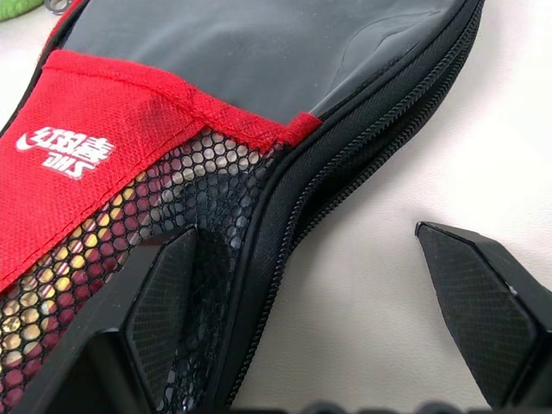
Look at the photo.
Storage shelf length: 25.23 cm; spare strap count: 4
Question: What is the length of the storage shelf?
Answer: The storage shelf is 25.23 cm long.

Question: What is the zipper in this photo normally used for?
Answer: Opening and closing the case

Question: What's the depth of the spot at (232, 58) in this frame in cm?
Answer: 12.0 centimeters

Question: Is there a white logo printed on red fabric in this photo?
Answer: Yes, there is a white logo on the red fabric.

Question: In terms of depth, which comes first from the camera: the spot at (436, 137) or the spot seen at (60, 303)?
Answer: the spot seen at (60, 303)

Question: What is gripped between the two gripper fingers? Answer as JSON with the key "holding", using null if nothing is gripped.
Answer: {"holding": null}

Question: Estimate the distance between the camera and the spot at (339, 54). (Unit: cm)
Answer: 11.5 centimeters

